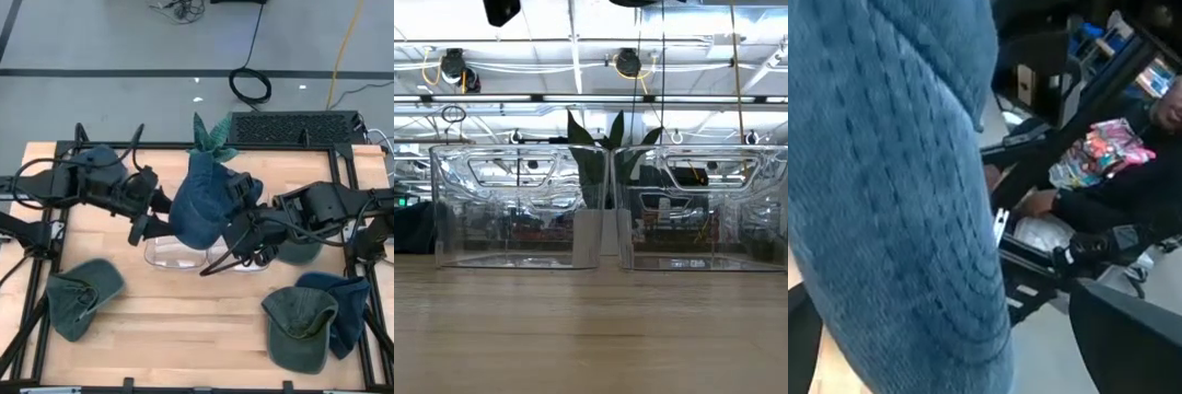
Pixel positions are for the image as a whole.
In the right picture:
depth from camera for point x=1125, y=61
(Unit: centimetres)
61.7
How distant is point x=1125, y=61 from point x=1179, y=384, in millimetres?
598
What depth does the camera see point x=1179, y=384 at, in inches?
3.0
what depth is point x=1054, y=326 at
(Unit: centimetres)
247.5
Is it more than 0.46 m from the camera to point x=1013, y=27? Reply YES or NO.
NO.
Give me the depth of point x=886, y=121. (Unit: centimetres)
7.0
